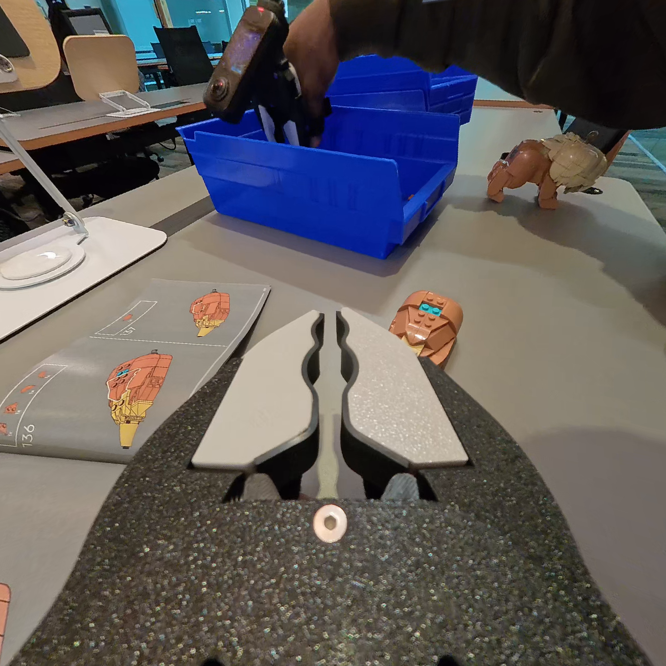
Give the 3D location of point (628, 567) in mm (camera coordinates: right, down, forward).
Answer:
(138, 109, 130)

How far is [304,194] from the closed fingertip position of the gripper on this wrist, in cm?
21.6

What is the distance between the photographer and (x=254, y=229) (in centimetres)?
37.3

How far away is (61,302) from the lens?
26.6cm

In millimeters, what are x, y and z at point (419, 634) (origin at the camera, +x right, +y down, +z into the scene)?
(12, 41, 38)

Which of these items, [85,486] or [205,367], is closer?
[85,486]

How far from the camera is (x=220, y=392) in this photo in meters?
0.08

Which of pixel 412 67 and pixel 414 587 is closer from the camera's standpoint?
pixel 414 587

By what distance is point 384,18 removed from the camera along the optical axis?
0.946ft

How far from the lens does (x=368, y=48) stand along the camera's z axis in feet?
1.04

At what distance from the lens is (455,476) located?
6.1 centimetres

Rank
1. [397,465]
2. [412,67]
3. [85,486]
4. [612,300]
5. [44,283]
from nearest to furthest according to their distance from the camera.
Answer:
[397,465] < [85,486] < [612,300] < [44,283] < [412,67]

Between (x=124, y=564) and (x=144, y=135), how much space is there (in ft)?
6.79

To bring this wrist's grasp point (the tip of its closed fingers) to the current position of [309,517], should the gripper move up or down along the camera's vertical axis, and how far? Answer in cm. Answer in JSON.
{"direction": "down", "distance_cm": 4.3}

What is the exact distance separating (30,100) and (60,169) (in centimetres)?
75.1

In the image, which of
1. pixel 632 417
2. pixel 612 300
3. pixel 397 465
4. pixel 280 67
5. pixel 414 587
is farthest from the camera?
pixel 280 67

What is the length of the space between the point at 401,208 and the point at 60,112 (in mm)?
2195

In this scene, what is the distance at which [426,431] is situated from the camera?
7.1cm

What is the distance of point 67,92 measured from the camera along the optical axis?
1.69 meters

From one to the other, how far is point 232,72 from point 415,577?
1.386 feet

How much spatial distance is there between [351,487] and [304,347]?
10.1 cm

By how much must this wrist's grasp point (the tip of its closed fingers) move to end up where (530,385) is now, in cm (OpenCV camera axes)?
(14.2, 4.7, 5.5)

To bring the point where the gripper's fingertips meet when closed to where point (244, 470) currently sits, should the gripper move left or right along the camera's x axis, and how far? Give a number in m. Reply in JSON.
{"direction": "left", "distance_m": 0.019}

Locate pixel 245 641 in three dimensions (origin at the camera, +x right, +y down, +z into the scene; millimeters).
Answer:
(-12, 42, 38)

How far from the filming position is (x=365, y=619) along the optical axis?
0.04 meters

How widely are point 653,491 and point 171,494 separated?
0.23 meters

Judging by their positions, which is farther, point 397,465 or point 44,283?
point 44,283
